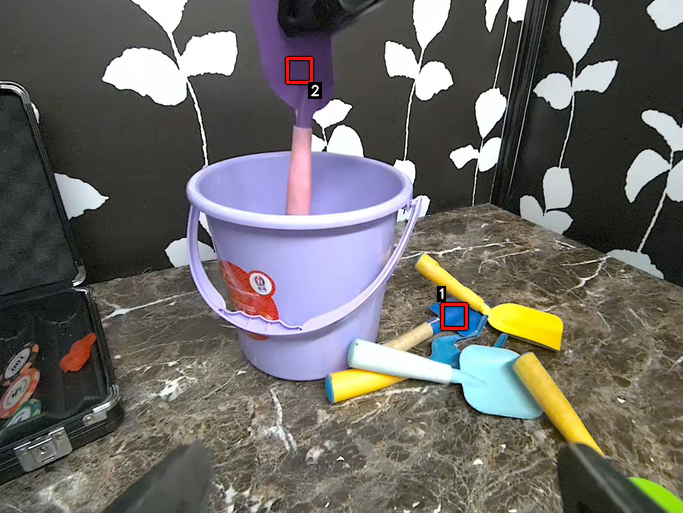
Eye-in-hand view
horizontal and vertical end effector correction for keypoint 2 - left 7.0 cm / up 8.0 cm
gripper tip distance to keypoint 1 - 37.9 cm
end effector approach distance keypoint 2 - 28.1 cm
